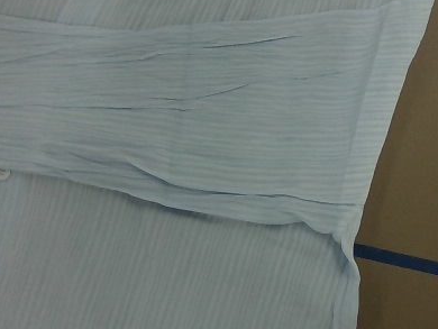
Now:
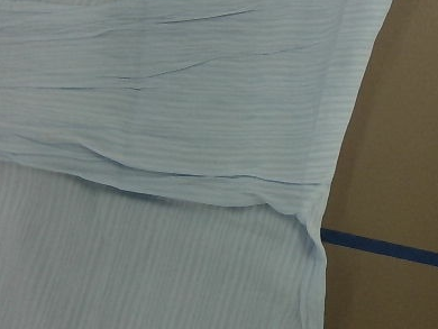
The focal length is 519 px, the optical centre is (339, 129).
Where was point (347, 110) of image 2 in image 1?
[381, 133]
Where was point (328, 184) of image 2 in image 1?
[362, 204]
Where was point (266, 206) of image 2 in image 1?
[303, 224]
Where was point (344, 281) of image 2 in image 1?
[376, 298]
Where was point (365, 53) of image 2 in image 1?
[399, 79]
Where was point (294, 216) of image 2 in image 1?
[330, 234]
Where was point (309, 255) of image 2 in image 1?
[342, 272]
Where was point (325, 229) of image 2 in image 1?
[358, 245]
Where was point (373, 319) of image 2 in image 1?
out of view
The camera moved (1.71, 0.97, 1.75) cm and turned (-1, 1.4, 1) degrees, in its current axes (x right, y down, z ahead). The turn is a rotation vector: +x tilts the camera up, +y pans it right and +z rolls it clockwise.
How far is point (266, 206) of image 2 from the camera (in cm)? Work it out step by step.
In image 1: (303, 224)
Lens distortion: small
With the camera's turn undone = (303, 224) rotated by (1, -1.4, -1) degrees = (292, 216)
Parallax in x = 292 - 266 = 26 px
Pixels from centre = 292 - 339 = -47 px
Depth = (focal length * move right - pixels from centre * move ahead) / parallax = (519 * 1.71 - (-47) * 1.75) / 26 = (887.49 - (-82.25)) / 26 = 969.74 / 26 = 37.3 cm
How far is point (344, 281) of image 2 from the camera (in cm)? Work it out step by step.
In image 1: (376, 298)
Lens distortion: small
With the camera's turn undone = (376, 298) rotated by (1, -1.4, -1) degrees = (366, 287)
Parallax in x = 366 - 344 = 22 px
Pixels from centre = 366 - 339 = 27 px
Depth = (focal length * move right - pixels from centre * move ahead) / parallax = (519 * 1.71 - 27 * 1.75) / 22 = (887.49 - 47.25) / 22 = 840.24 / 22 = 38.2 cm
